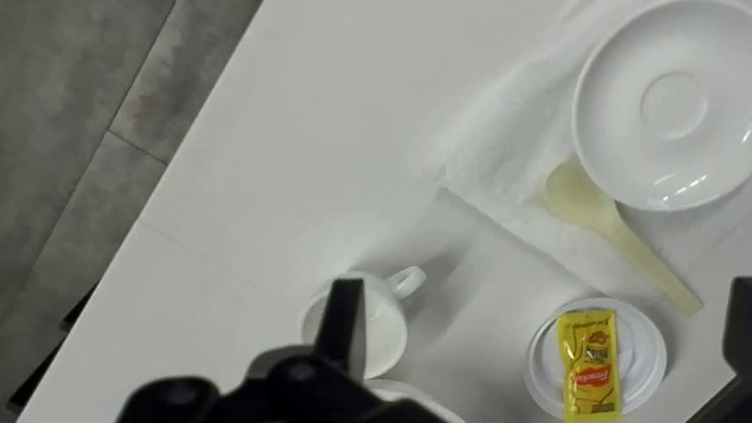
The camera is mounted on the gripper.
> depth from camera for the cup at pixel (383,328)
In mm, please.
Its depth is about 414 millimetres.
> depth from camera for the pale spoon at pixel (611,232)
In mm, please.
Its depth is about 407 millimetres.
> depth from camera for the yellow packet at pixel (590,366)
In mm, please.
Its depth is about 439 millimetres.
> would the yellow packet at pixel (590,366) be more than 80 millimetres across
No
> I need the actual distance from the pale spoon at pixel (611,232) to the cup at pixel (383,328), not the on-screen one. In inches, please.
5.9 inches
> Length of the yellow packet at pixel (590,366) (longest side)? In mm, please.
Roughly 75 millimetres at its longest.
